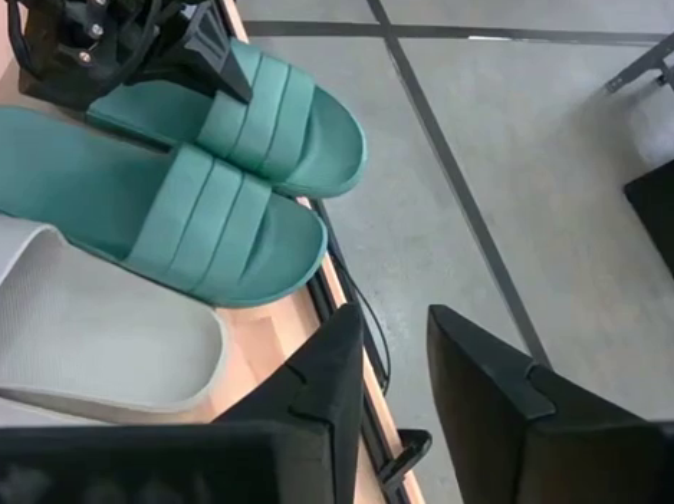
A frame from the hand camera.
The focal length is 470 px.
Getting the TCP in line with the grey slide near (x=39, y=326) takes 210 mm to the left and 95 mm down.
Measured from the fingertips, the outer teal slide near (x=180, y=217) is 251 mm away.
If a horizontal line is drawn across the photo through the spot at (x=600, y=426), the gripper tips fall above it.
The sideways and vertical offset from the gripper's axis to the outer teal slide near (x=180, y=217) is 134 mm to the left and 41 mm down.
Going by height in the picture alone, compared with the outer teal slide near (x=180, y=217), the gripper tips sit lower.
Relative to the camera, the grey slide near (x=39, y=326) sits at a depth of 288 mm.
